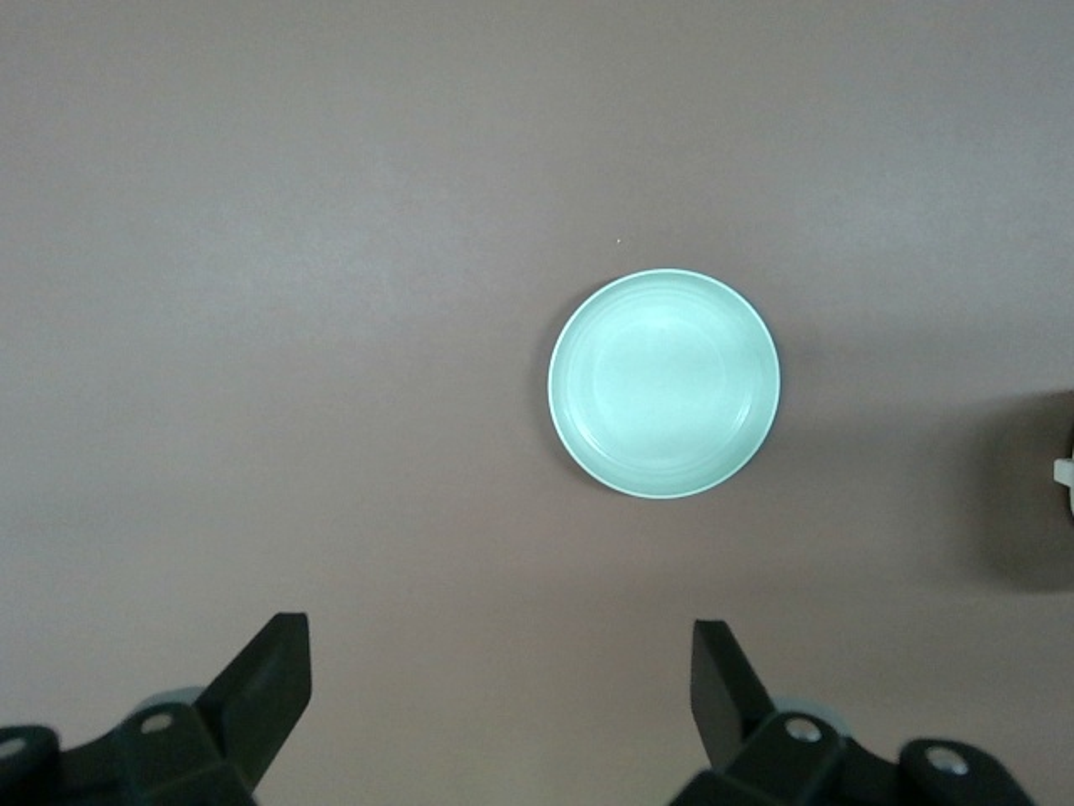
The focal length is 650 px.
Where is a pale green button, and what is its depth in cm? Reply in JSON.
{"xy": [665, 365], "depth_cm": 53.9}
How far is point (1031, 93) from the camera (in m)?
0.500
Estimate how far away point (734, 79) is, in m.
0.508
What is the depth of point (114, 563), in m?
0.584
